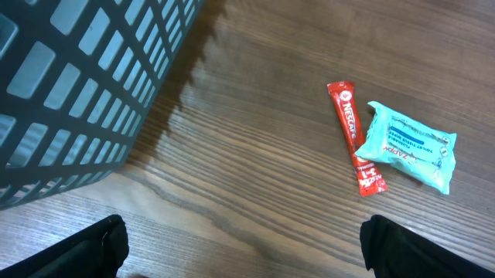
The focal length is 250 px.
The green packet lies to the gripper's right.
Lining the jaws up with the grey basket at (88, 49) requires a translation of 9.5 centimetres to the left and 5.5 centimetres up.
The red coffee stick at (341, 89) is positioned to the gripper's right.
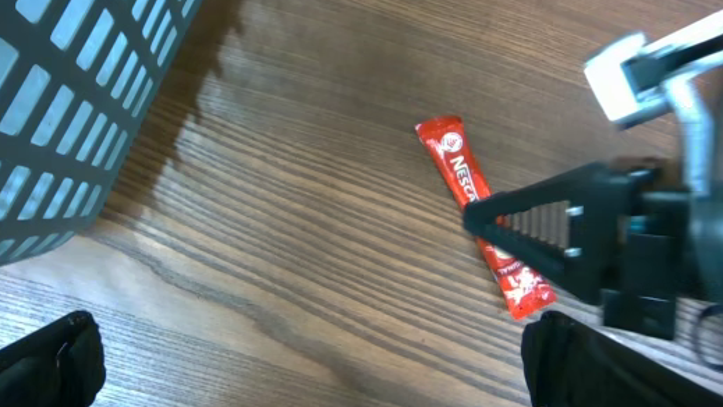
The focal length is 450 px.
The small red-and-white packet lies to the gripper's right.
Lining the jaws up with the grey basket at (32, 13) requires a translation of 9.5 centimetres to the left and 5.5 centimetres up.
